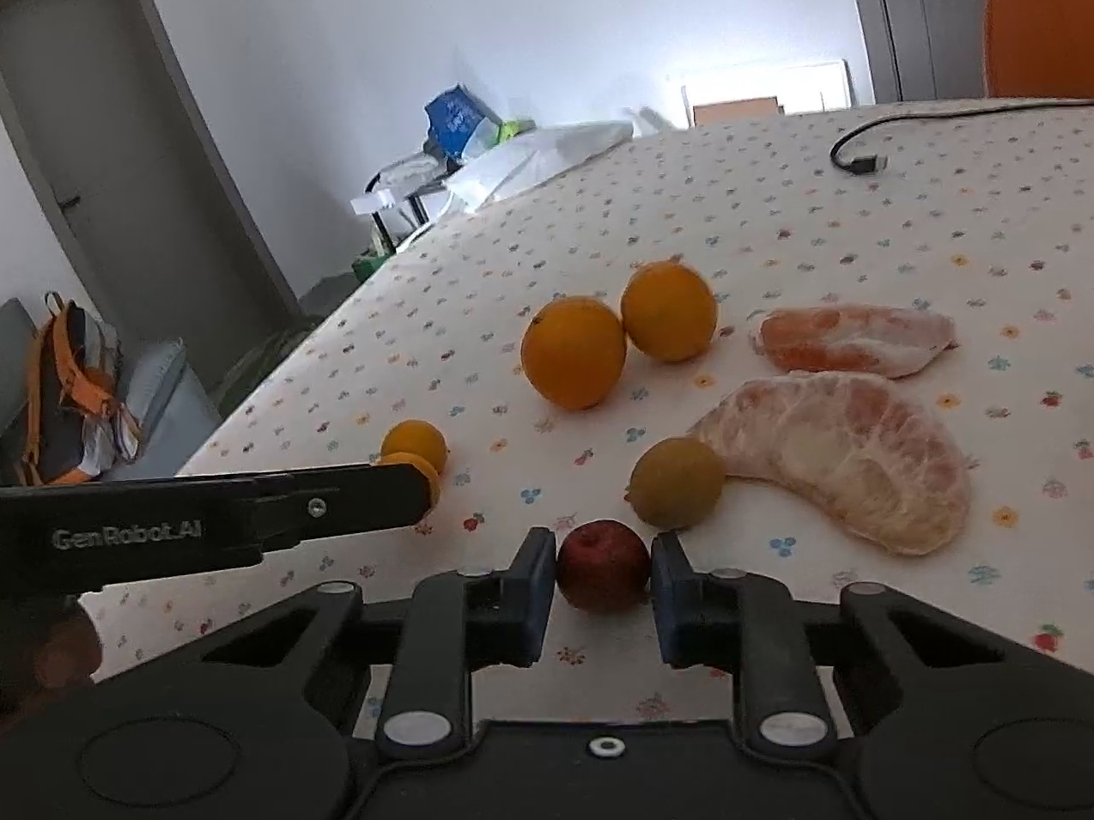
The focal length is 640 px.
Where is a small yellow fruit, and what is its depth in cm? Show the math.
Position in the image: (419, 438)
Endpoints: (388, 432), (448, 453)
Apparent size = √((448 - 388)² + (453 - 432)²) = 64 px
Actual size ≈ 2.4 cm
Distance = focal length × actual size / apparent size = 640 × 2.4 / 64 = 24.0 cm
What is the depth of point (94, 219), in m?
1.765
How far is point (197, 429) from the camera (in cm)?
135.6
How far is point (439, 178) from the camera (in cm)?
194.0
